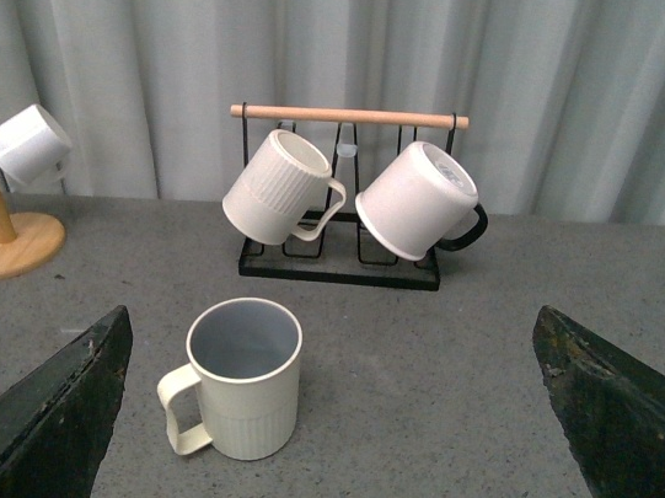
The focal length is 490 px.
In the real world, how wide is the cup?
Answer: 91 mm.
